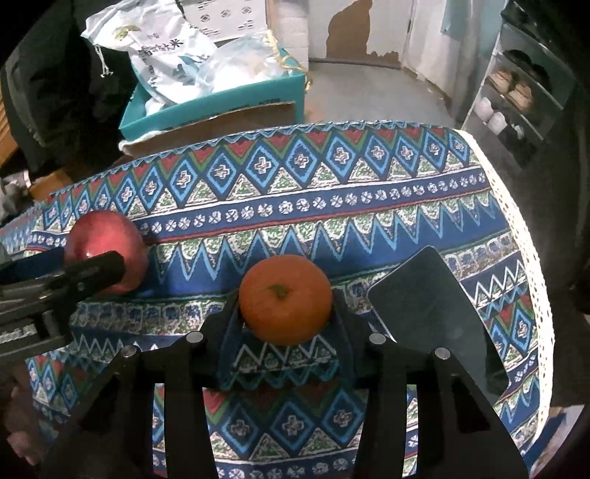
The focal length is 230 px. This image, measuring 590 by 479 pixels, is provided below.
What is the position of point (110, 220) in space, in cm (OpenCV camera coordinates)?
(-11.9, -1.2, 12.2)

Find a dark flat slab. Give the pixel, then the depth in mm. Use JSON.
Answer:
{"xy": [428, 306], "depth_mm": 137}

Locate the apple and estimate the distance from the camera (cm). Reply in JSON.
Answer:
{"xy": [111, 240], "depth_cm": 11.5}

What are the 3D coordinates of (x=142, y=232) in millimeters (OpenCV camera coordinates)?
(-130, -5, 178)

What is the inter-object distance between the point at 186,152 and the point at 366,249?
18.4 centimetres

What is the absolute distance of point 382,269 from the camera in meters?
0.162

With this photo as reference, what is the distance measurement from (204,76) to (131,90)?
0.222 metres

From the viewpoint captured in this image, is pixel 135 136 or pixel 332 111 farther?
pixel 332 111

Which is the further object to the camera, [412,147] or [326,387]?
[412,147]

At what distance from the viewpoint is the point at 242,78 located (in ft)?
1.100

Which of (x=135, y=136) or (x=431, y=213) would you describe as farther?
(x=135, y=136)

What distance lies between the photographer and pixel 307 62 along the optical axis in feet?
2.546

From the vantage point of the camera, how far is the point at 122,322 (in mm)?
146

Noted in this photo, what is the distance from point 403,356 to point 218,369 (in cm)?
6.1

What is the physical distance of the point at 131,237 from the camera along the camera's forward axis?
131 mm

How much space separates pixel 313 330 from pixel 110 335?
0.174 m

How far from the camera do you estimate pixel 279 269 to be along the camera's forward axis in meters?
0.099

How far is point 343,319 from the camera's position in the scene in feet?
0.280

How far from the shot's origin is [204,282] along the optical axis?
164 mm
